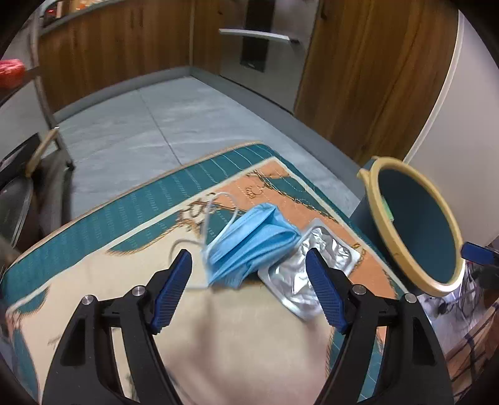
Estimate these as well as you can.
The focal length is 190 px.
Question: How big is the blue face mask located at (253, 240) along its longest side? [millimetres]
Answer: 83 millimetres.

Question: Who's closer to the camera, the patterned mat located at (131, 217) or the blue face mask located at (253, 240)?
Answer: The blue face mask.

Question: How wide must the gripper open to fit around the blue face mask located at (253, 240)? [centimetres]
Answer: 4.7 centimetres.

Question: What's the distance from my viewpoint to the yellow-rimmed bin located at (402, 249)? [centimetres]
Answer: 15.7 centimetres.

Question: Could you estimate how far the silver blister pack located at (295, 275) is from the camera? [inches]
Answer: 6.2 inches.

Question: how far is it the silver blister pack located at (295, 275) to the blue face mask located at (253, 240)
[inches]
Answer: 2.0 inches.

